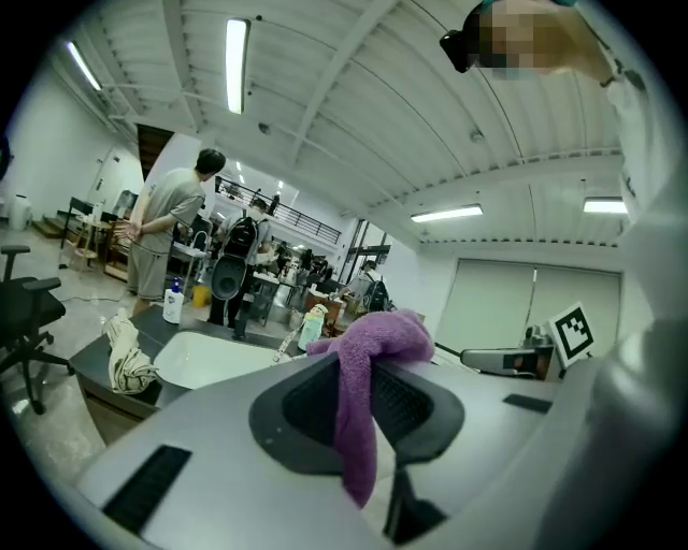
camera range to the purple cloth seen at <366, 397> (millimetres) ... 93
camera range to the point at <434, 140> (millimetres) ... 1371
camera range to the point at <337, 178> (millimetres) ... 2820
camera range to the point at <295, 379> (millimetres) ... 68
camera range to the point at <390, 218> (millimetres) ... 3545
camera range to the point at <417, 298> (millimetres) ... 4003
